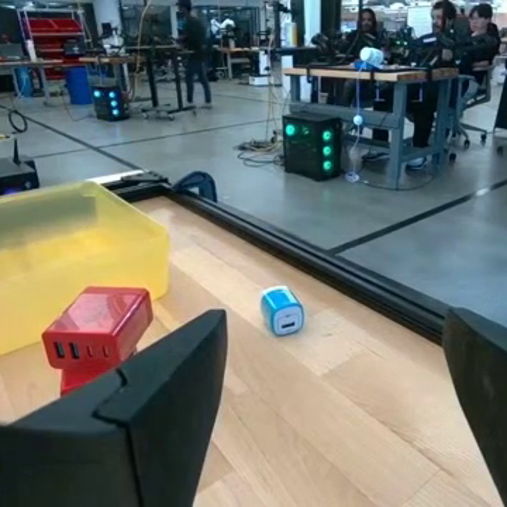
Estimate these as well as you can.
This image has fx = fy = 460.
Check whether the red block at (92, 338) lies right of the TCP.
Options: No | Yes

No

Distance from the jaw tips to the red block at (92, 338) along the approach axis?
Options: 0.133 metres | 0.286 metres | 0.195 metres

0.133 metres

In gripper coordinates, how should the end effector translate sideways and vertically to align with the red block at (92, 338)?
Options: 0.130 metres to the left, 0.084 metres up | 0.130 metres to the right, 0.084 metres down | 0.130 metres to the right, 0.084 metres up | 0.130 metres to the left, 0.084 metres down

0.130 metres to the left, 0.084 metres down

